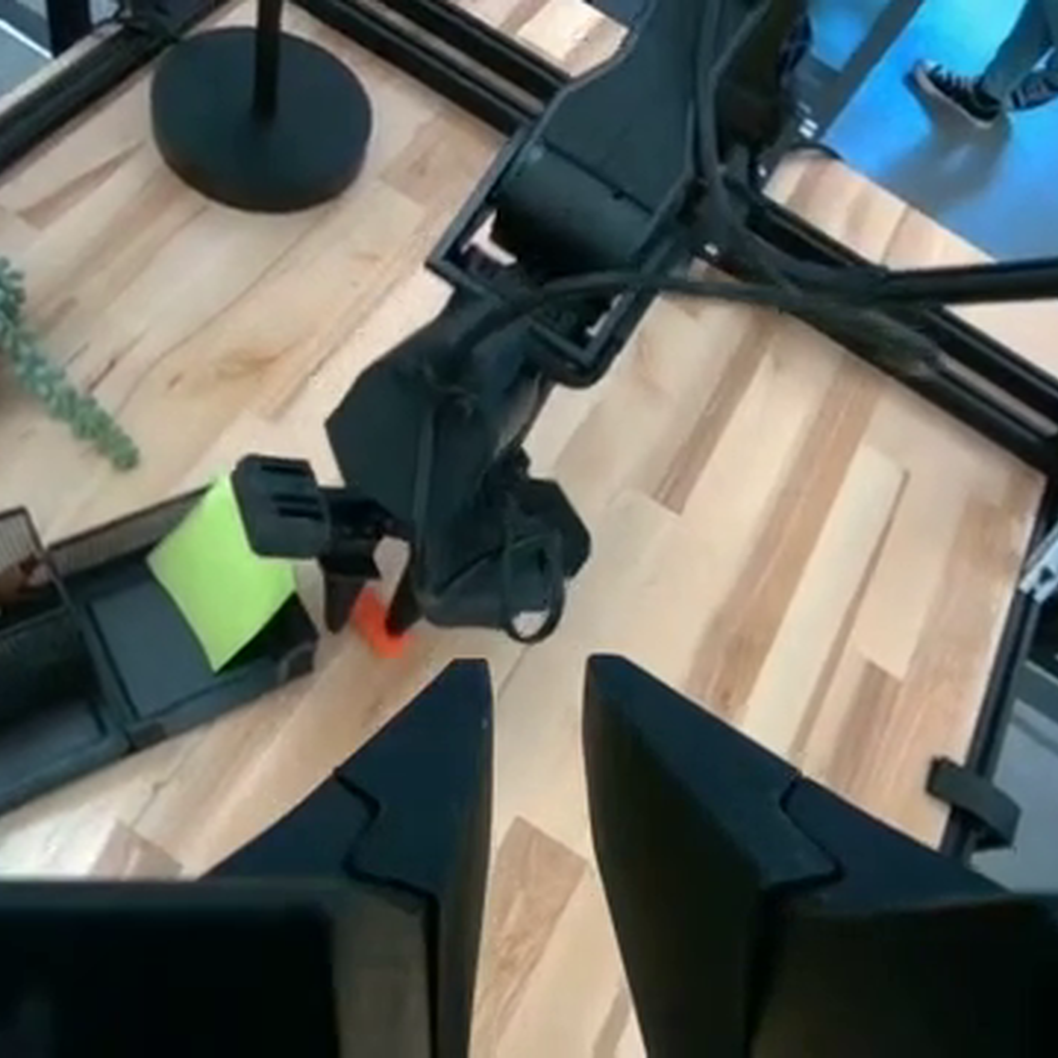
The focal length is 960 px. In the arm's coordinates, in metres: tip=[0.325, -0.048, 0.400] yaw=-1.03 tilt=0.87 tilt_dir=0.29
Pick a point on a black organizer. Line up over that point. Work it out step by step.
Black organizer: at (69, 692)
Going straight down, the gripper lands at: (245, 957)
Gap right in the image ≈ -0.100 m
Gap up in the image ≈ 0.122 m
Image right, in the arm's axes = (cos(yaw), sin(yaw)) = (cos(-1.03), sin(-1.03)) = (0.515, -0.857)
Image up, in the arm's axes = (-sin(yaw), cos(yaw)) = (0.857, 0.515)
Move = gap right × image right + gap up × image up = -0.100 × (0.515, -0.857) + 0.122 × (0.857, 0.515) = (0.053, 0.149) m
Target = tip + move = (0.325, -0.048) + (0.053, 0.149) = (0.378, 0.101) m
Length of the move = √(0.053² + 0.149²) = 0.158 m
Lined up already (within 0.02 m)? 0.158 ≥ 0.02, so no
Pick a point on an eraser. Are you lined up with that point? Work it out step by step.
Eraser: at (374, 618)
Going straight down, the gripper lands at: (245, 957)
Gap right in the image ≈ 0.054 m
Gap up in the image ≈ 0.176 m
Image right, in the arm's axes = (cos(yaw), sin(yaw)) = (cos(-1.03), sin(-1.03)) = (0.515, -0.857)
Image up, in the arm's axes = (-sin(yaw), cos(yaw)) = (0.857, 0.515)
Move = gap right × image right + gap up × image up = 0.054 × (0.515, -0.857) + 0.176 × (0.857, 0.515) = (0.179, 0.044) m
Target = tip + move = (0.325, -0.048) + (0.179, 0.044) = (0.504, -0.004) m
Length of the move = √(0.179² + 0.044²) = 0.184 m
Lined up (within 0.02 m)? 0.184 ≥ 0.02, so no
